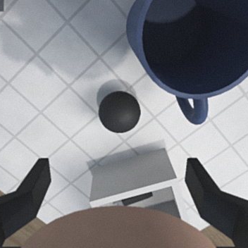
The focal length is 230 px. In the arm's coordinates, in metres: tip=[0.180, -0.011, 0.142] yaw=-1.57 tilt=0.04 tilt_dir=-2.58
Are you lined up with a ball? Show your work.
Ball: at (119, 112)
Spot straight below the gripper: (115, 116)
Gap right in the image ≈ 0.003 m
Gap up in the image ≈ 0.004 m
Image right, in the arm's axes = (cos(yaw), sin(yaw)) = (cos(-1.57), sin(-1.57)) = (0.001, -1.000)
Image up, in the arm's axes = (-sin(yaw), cos(yaw)) = (1.000, 0.001)
Move = gap right · image right + gap up · image up = 0.003 · (0.001, -1.000) + 0.004 · (1.000, 0.001) = (0.004, -0.003) m
Target = tip + move = (0.180, -0.011) + (0.004, -0.003) = (0.184, -0.014) m
Length of the move = √(0.004² + (-0.003)²) = 0.005 m
Lined up (within 0.02 m)? 0.005 < 0.02, so yes
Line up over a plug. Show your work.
Plug: at (133, 199)
Spot straight below the gripper: (115, 116)
Gap right in the image ≈ 0.022 m
Gap up in the image ≈ -0.124 m
Image right, in the arm's axes = (cos(yaw), sin(yaw)) = (cos(-1.57), sin(-1.57)) = (0.001, -1.000)
Image up, in the arm's axes = (-sin(yaw), cos(yaw)) = (1.000, 0.001)
Move = gap right · image right + gap up · image up = 0.022 · (0.001, -1.000) + (-0.124) · (1.000, 0.001) = (-0.124, -0.022) m
Target = tip + move = (0.180, -0.011) + (-0.124, -0.022) = (0.056, -0.033) m
Length of the move = √((-0.124)² + (-0.022)²) = 0.126 m
Lined up before moving (within 0.02 m)? 0.126 ≥ 0.02, so no
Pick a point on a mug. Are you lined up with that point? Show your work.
Mug: at (201, 36)
Spot straight below the gripper: (115, 116)
Gap right in the image ≈ 0.081 m
Gap up in the image ≈ 0.068 m
Image right, in the arm's axes = (cos(yaw), sin(yaw)) = (cos(-1.57), sin(-1.57)) = (0.001, -1.000)
Image up, in the arm's axes = (-sin(yaw), cos(yaw)) = (1.000, 0.001)
Move = gap right · image right + gap up · image up = 0.081 · (0.001, -1.000) + 0.068 · (1.000, 0.001) = (0.068, -0.081) m
Target = tip + move = (0.180, -0.011) + (0.068, -0.081) = (0.248, -0.092) m
Length of the move = √(0.068² + (-0.081)²) = 0.106 m
Lined up (within 0.02 m)? 0.106 ≥ 0.02, so no
